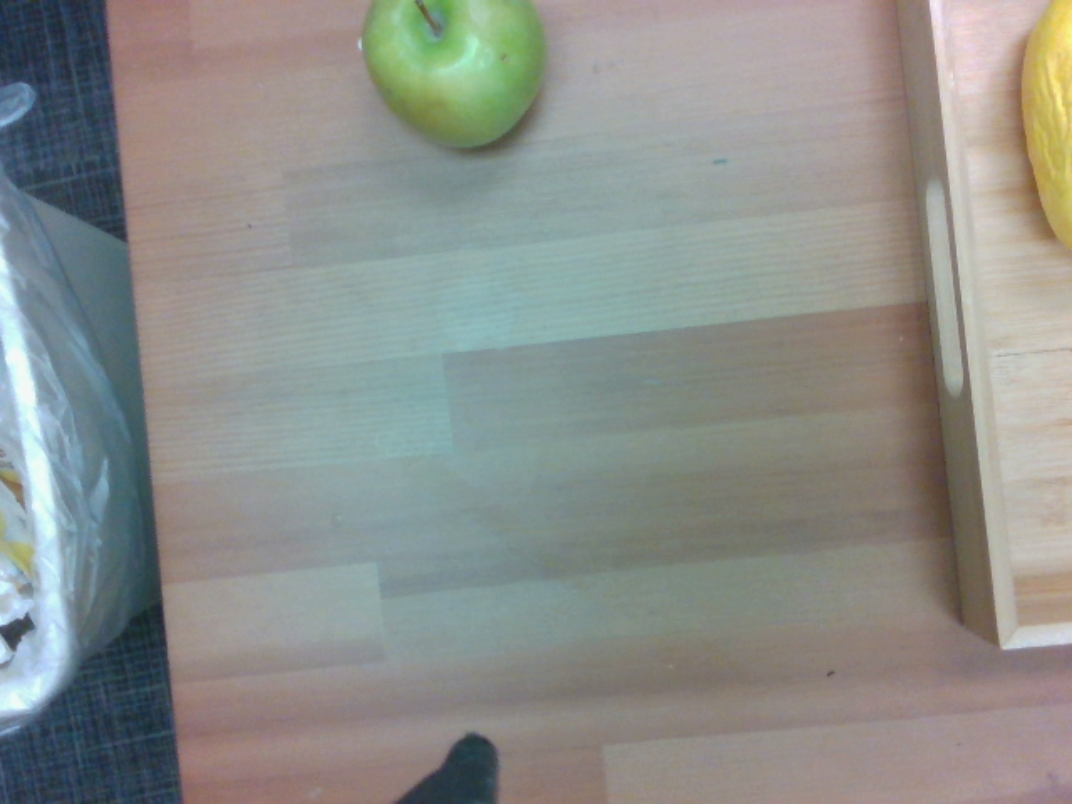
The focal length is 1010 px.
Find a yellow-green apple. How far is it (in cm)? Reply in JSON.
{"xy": [456, 64], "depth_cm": 39.8}
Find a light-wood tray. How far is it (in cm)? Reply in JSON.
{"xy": [943, 337], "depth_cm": 42.5}
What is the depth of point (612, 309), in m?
0.448
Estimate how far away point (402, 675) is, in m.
0.443
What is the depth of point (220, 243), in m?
0.458
